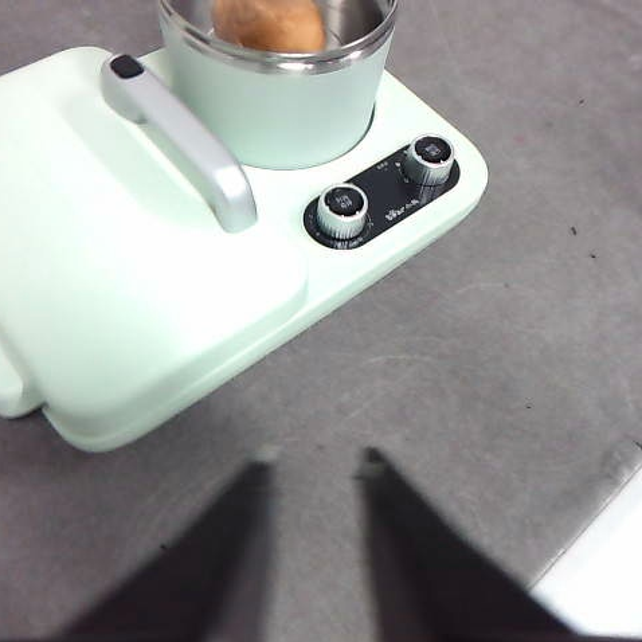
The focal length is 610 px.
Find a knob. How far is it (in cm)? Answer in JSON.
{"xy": [430, 157], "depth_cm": 43.0}
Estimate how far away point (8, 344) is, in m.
0.321
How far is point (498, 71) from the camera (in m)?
0.601
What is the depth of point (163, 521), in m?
0.365
